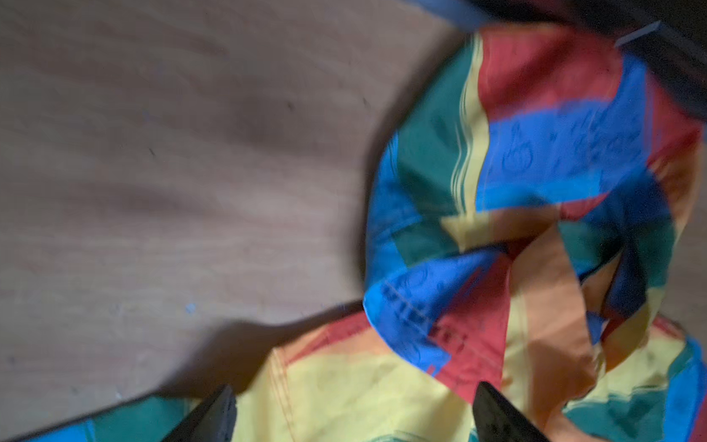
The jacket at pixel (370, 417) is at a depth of 7.2 inches.
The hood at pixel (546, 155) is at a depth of 8.4 inches.
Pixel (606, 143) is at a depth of 8.7 inches.
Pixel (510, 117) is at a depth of 7.8 inches.
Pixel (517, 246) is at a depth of 8.7 inches.
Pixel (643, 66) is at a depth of 8.6 inches.
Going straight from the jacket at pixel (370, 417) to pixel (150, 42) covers 9.5 inches.
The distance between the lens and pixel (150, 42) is 5.8 inches.
